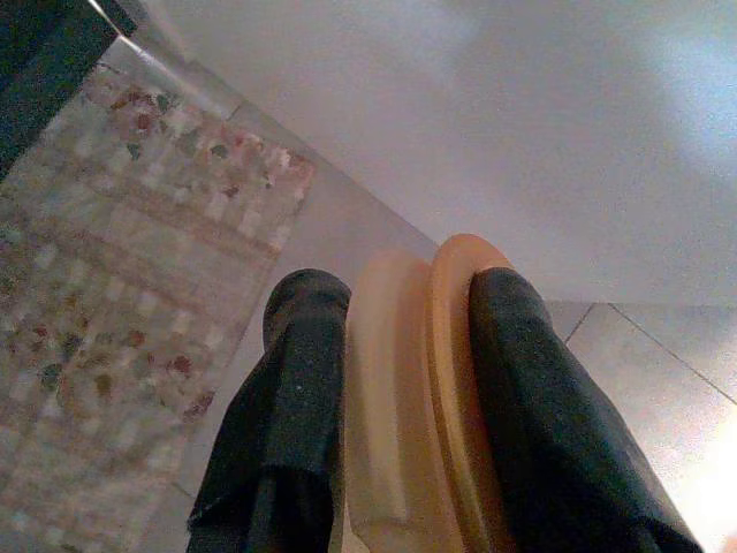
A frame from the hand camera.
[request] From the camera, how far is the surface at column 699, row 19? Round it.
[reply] ~14 centimeters.
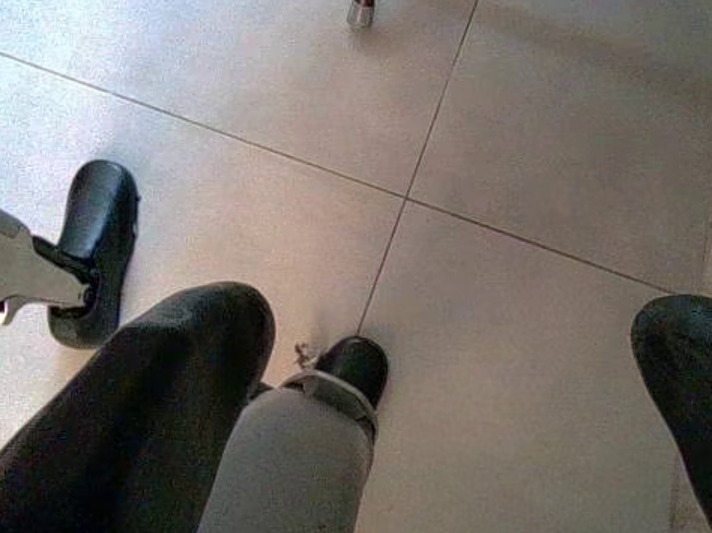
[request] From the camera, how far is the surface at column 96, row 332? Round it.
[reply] ~62 centimeters.
